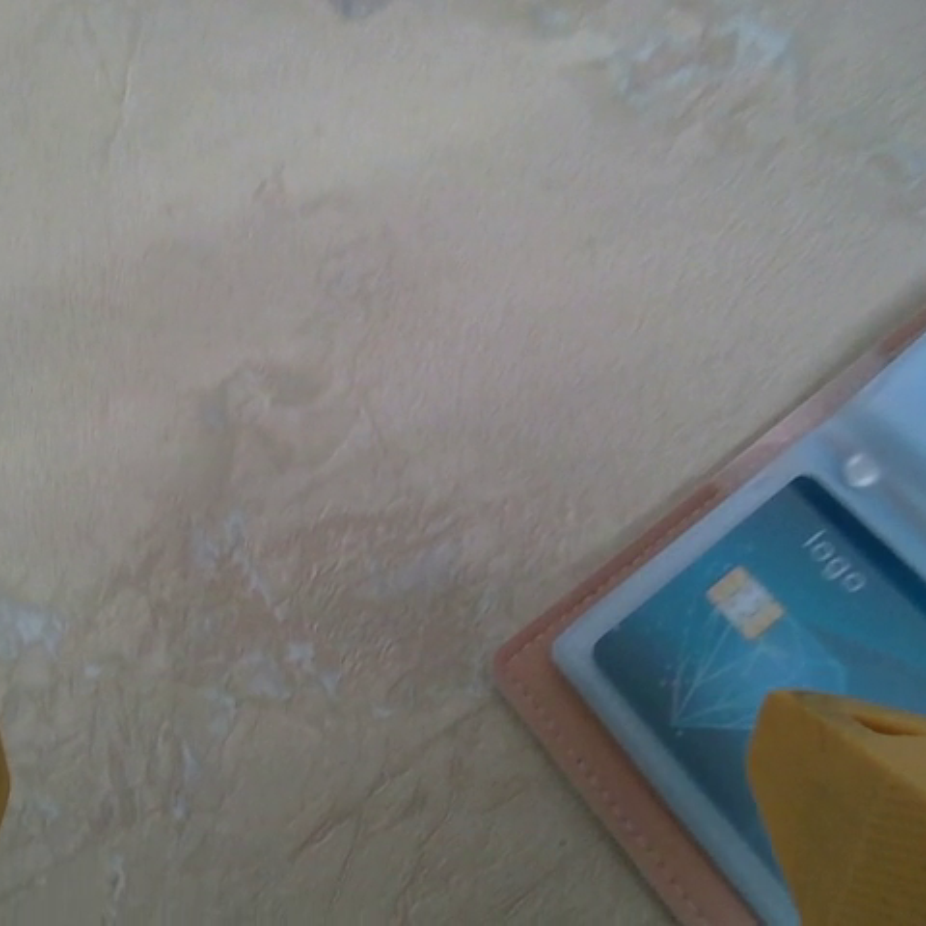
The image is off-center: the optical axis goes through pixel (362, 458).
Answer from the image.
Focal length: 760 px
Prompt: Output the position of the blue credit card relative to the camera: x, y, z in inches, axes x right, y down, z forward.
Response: 3.0, 1.0, 5.2

